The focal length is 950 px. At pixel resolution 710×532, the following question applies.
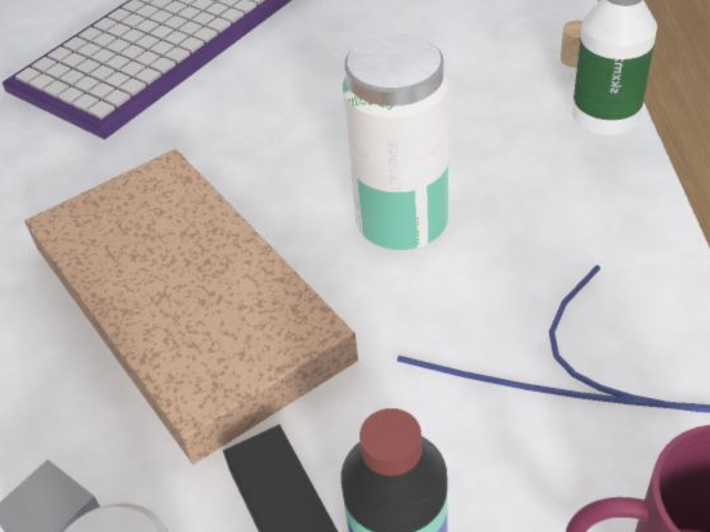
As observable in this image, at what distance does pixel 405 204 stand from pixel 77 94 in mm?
347

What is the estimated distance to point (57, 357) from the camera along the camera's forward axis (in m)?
0.664

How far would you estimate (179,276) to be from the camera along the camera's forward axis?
665mm

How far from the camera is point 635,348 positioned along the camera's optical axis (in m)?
0.631

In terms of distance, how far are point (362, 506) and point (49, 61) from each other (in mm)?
589

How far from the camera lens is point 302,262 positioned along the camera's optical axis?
0.709 m

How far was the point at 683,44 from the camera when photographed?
213.9 cm

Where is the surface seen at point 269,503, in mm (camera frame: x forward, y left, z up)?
(547, 49, -136)

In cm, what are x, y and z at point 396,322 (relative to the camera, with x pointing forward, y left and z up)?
(66.2, -2.9, -4.0)

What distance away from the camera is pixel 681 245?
2.270 ft

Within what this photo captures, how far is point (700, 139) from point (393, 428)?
5.395ft

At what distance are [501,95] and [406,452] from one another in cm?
46.1

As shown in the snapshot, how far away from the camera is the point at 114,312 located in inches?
25.45

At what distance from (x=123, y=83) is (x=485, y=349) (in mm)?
424

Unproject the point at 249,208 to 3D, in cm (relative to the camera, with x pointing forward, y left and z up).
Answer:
(75.3, 8.3, 4.6)

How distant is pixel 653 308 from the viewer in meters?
0.653

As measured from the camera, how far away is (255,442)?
22.67 inches
